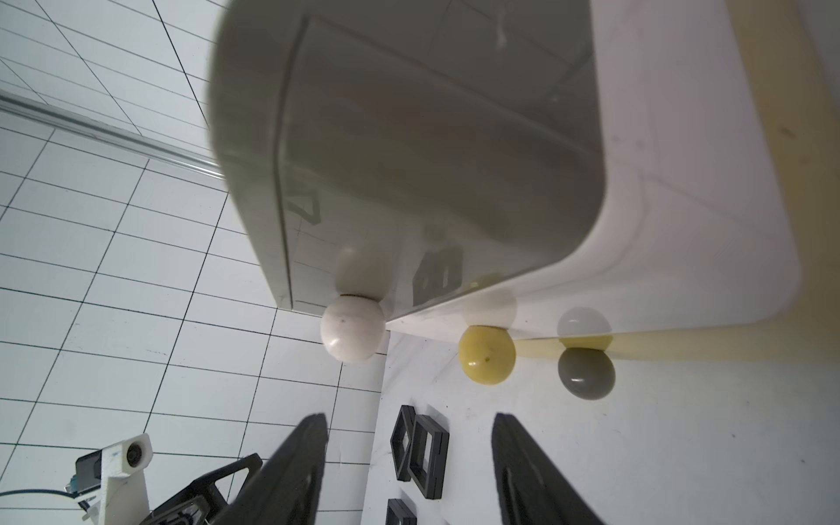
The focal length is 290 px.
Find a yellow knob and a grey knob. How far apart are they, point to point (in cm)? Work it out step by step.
Yellow knob: pixel (486, 355), depth ≈ 14.2 cm
Grey knob: pixel (586, 372), depth ≈ 16.2 cm
Gap across the image ≈ 6.2 cm
Depth gap = 16.2 - 14.2 = 2.0 cm
Total distance = √(gap across the image² + depth gap²) = √(6.2² + 2.0²) = 6.5 cm
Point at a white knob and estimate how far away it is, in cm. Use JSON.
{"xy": [353, 334], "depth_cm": 12.2}
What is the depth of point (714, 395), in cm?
14.4
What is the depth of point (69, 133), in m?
0.604
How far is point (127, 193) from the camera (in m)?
0.617
